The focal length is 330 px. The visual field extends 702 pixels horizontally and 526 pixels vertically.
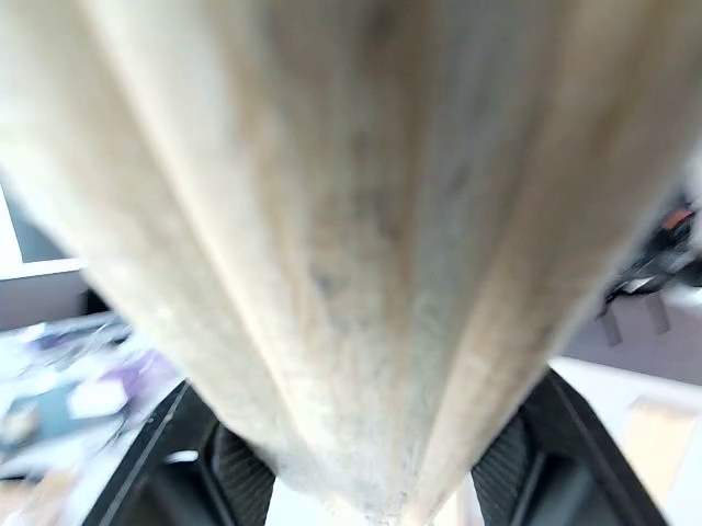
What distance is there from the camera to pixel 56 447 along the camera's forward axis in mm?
613

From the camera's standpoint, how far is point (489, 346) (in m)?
0.048

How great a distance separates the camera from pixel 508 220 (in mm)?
35

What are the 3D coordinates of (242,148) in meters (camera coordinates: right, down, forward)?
(-0.010, -0.012, 0.029)

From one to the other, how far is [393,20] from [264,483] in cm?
7.8

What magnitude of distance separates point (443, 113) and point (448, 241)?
1.3 cm

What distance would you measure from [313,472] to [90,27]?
0.073 metres

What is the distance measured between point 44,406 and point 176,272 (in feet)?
3.413

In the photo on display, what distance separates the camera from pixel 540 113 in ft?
0.092

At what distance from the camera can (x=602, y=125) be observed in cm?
2.8

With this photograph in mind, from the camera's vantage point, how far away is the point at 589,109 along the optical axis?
0.028m

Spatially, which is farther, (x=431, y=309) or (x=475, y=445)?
(x=475, y=445)

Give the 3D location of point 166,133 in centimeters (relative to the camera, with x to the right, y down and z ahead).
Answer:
(-1.7, -1.3, 3.0)

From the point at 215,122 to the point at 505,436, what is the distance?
6.6cm

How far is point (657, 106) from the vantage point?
2.7 centimetres

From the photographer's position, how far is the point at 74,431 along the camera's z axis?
65.5 centimetres

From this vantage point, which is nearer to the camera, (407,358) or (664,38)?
(664,38)

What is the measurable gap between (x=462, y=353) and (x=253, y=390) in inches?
1.32

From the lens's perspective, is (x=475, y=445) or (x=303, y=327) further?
(x=475, y=445)

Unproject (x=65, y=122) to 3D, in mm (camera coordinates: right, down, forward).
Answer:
(-26, -14, 30)

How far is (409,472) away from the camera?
6.6cm
